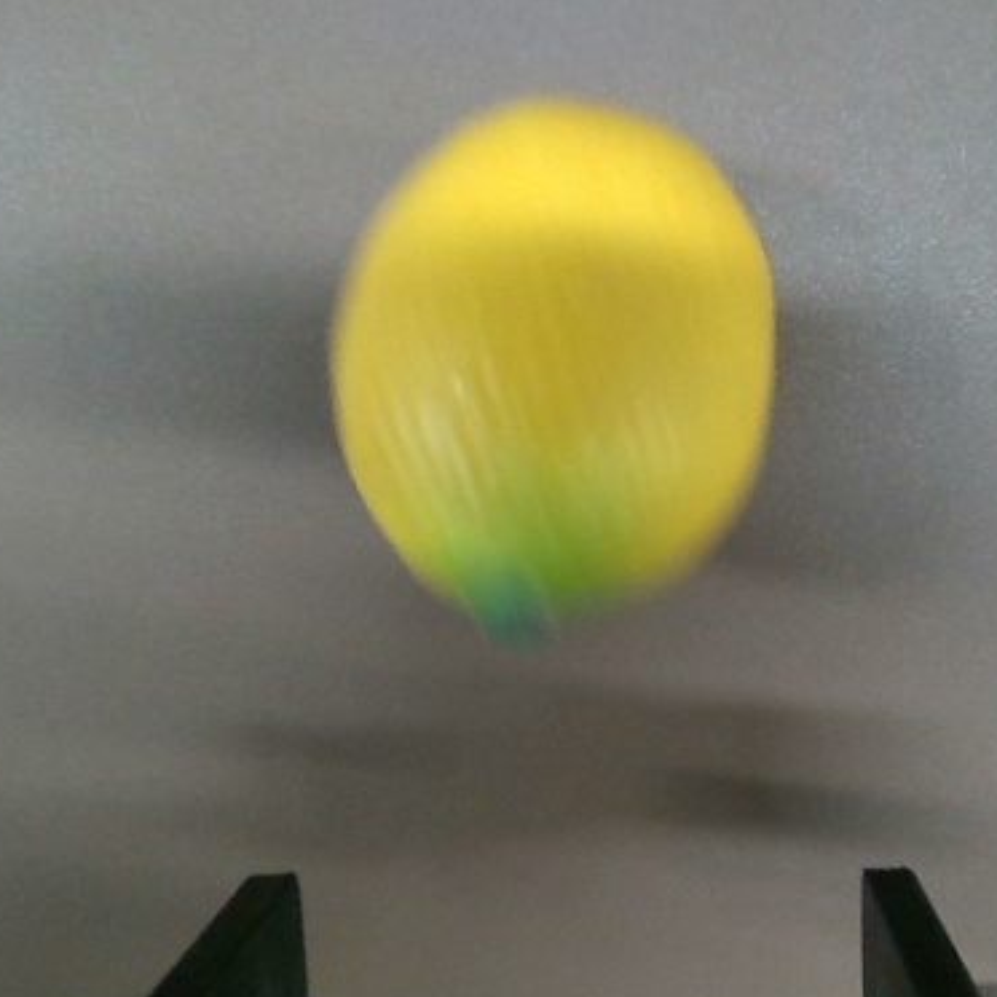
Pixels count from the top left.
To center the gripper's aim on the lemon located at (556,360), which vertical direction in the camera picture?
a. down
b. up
b
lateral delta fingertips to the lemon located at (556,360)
0.2 cm to the left
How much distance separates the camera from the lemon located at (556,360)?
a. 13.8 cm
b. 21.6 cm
a
